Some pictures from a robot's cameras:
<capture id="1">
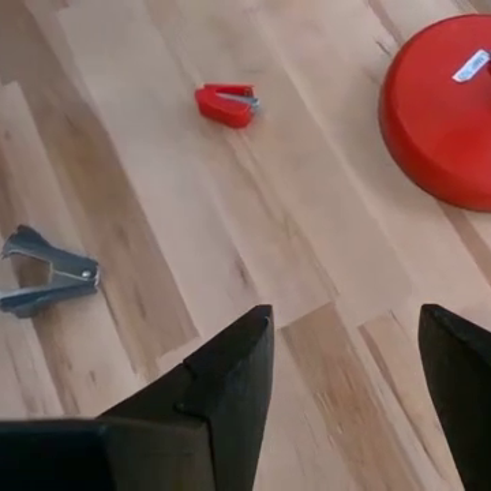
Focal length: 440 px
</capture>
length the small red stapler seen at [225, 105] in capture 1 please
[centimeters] 4.2 cm
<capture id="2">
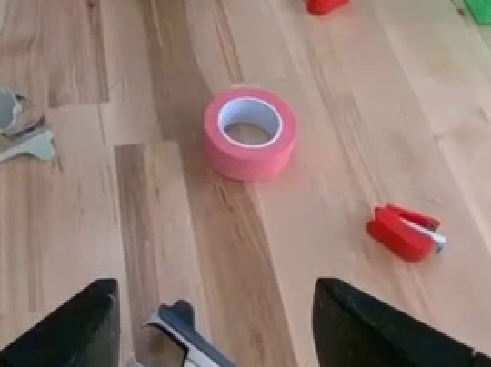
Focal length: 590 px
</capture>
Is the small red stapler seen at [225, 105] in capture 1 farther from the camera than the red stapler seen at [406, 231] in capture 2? nope
